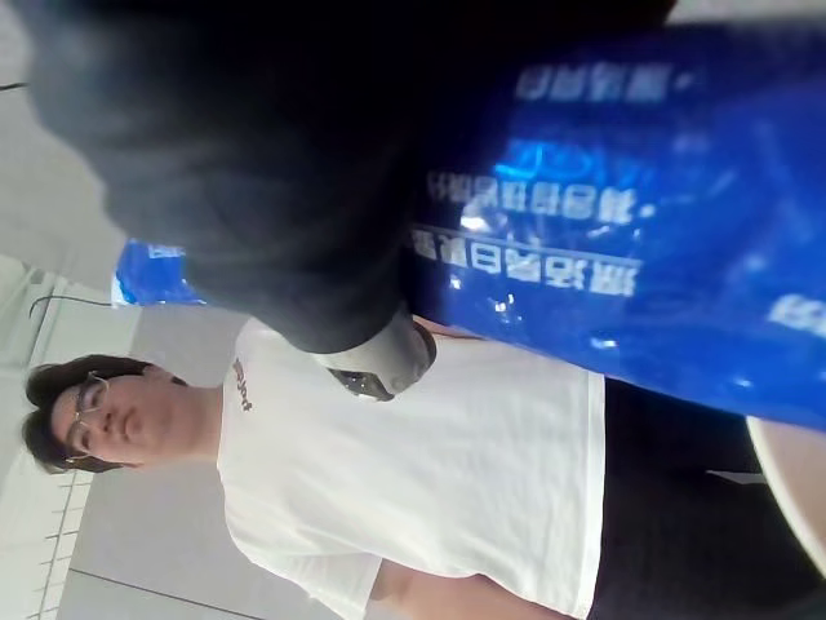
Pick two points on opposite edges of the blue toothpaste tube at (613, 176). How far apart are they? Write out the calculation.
Actual size ≈ 5.5 cm
Endpoints: (613, 40), (613, 376)
Apparent size = 376 - 40 = 336 px
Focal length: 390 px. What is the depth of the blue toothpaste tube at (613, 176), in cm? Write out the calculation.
Distance from the camera = focal length * actual size / apparent size = 390 * 5.5 / 336 = 6.4 cm
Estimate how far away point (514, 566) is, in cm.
46.8
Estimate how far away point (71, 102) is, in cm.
4.6
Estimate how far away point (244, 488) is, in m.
0.555
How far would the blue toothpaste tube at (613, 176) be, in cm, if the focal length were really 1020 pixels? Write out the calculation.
Distance from the camera = focal length * actual size / apparent size = 1020 * 5.5 / 336 = 16.7 cm
